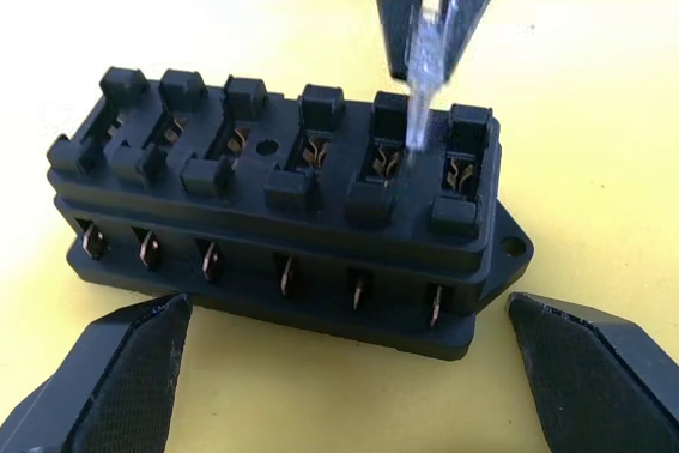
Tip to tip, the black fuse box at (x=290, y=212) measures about 10.1 cm.
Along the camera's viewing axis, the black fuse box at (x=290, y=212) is 8.2 cm out.
